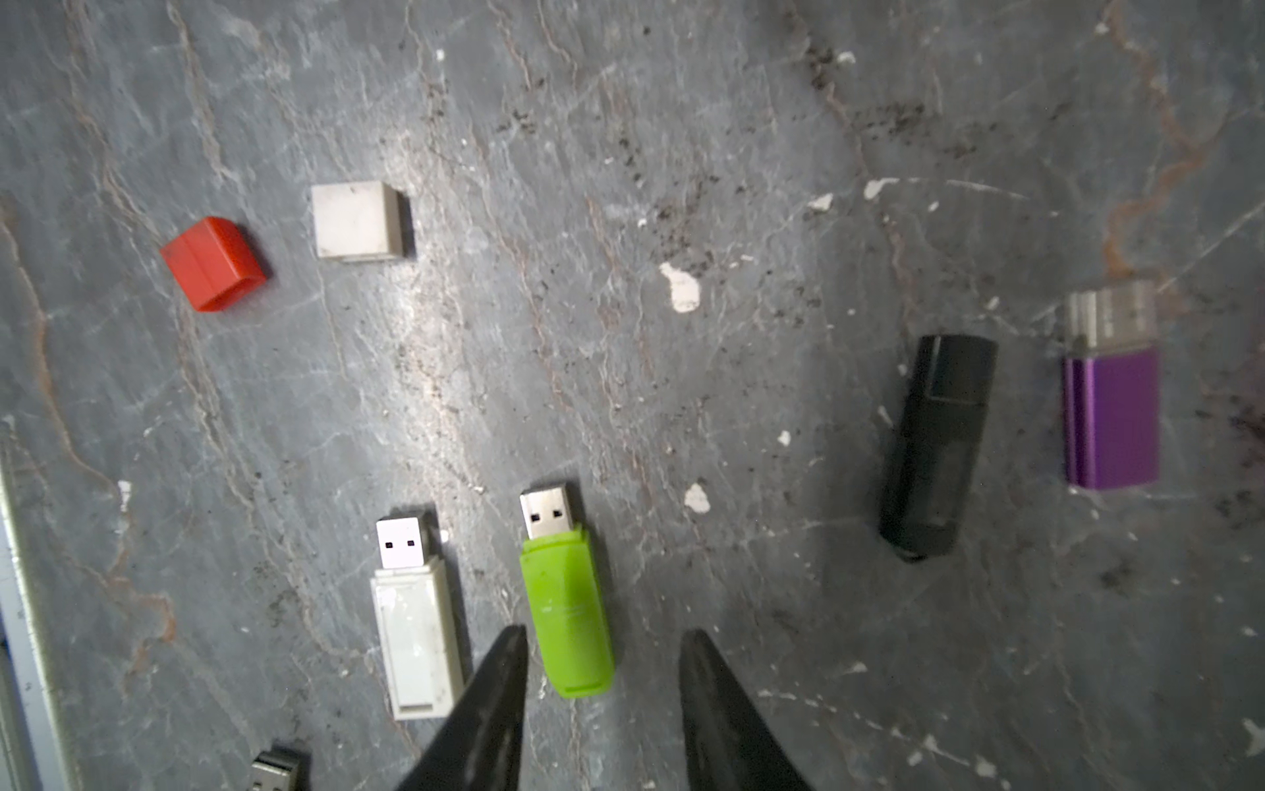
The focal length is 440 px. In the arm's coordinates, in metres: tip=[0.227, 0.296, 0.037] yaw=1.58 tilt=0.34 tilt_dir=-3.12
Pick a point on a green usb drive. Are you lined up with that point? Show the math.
Green usb drive: at (561, 603)
Going straight down, the gripper lands at: (615, 575)
Gap right in the picture ≈ -0.014 m
Gap up in the picture ≈ -0.003 m
Picture right, in the arm's axes = (cos(yaw), sin(yaw)) = (cos(1.58), sin(1.58)) = (-0.009, 1.000)
Picture up, in the arm's axes = (-sin(yaw), cos(yaw)) = (-1.000, -0.009)
Move = gap right × picture right + gap up × picture up = -0.014 × (-0.009, 1.000) + (-0.003) × (-1.000, -0.009) = (0.003, -0.014) m
Target = tip + move = (0.227, 0.296) + (0.003, -0.014) = (0.230, 0.282) m
Distance to move = √(0.003² + (-0.014)²) = 0.014 m
Lined up (within 0.02 m)? 0.014 < 0.02, so yes
